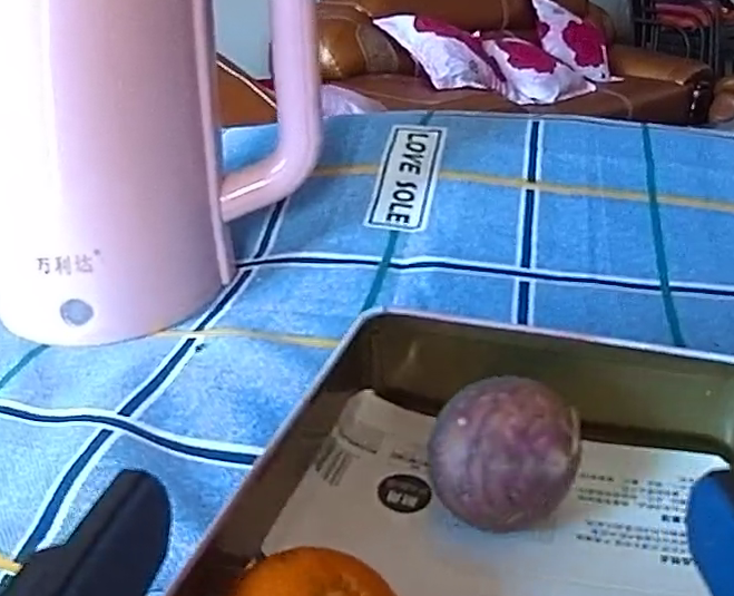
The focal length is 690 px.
Prompt: How far off is point (711,116) from whoever took this picture? Measure in centimeters.
Response: 297 cm

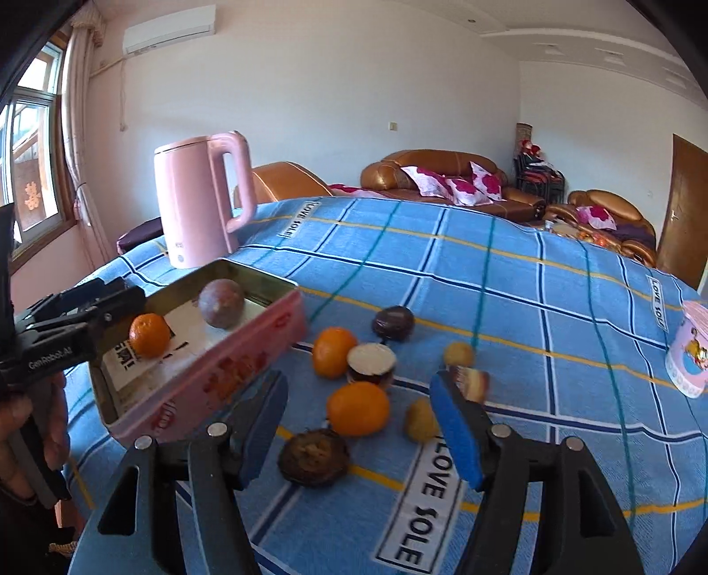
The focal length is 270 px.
Prompt: How far off is point (312,329) from whoever took this picture? Measure in centimeters.
Response: 26 cm

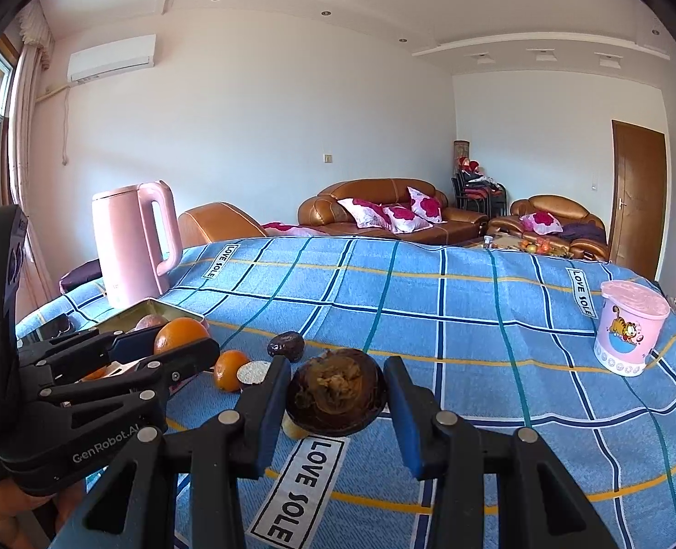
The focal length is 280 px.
Prompt: How far off is point (496,184) from whoever took this picture? Measure in centimeters.
Response: 349 cm

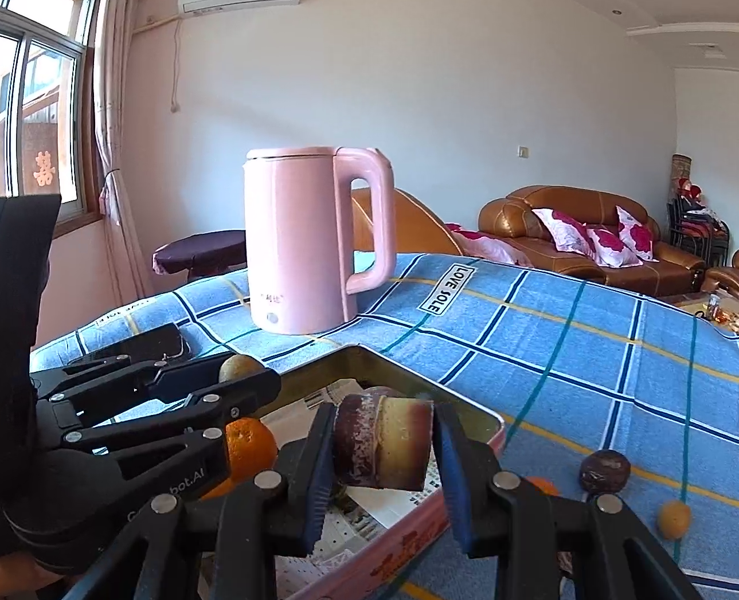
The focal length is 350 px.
Prompt: How far off is point (172,111) from whoever took this picture? Measure in centimeters.
Response: 178 cm

